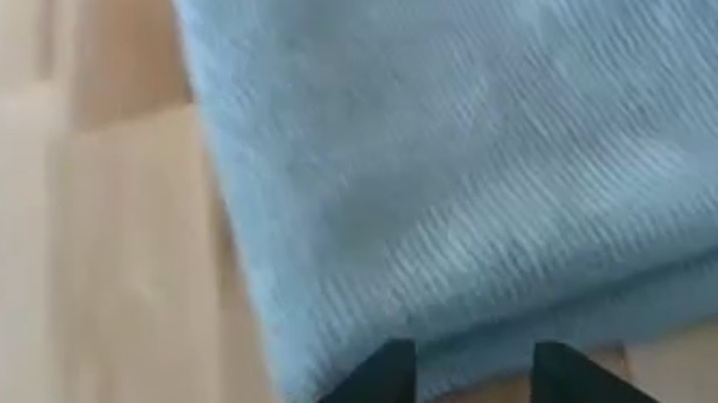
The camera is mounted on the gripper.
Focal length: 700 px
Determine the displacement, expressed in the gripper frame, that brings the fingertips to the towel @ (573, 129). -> Right by 0.8 inches / up by 1.2 inches / forward by 1.8 inches
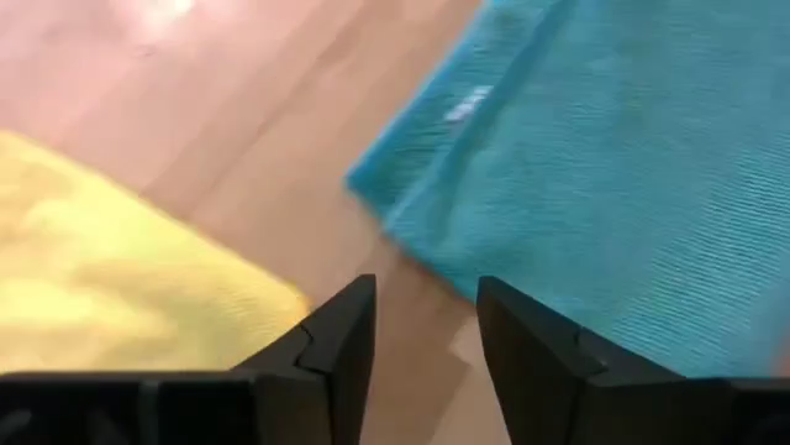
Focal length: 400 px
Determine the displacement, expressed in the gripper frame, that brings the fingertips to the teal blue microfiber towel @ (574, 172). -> Right by 2.2 inches / up by 0.9 inches / forward by 2.1 inches
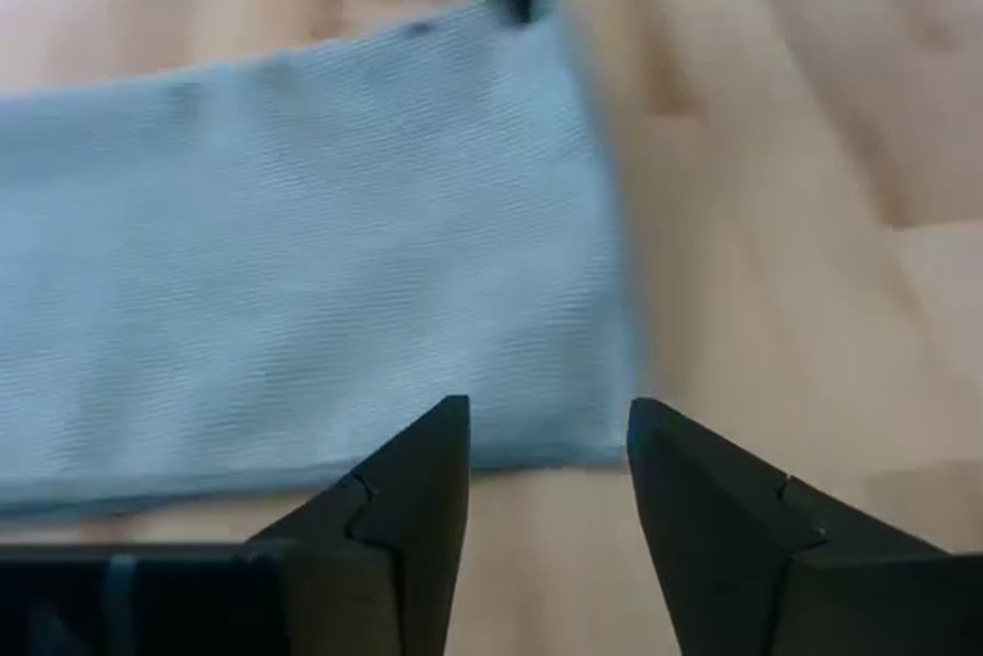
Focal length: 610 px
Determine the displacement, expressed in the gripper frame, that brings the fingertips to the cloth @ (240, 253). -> Left by 3.6 inches / up by 0.5 inches / forward by 3.3 inches
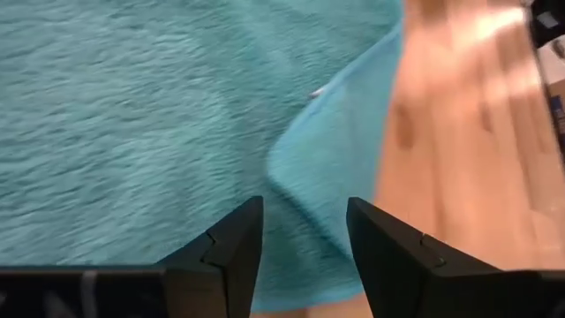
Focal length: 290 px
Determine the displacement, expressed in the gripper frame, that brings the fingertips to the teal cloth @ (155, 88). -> Left by 2.4 inches / up by 1.7 inches / forward by 0.7 inches
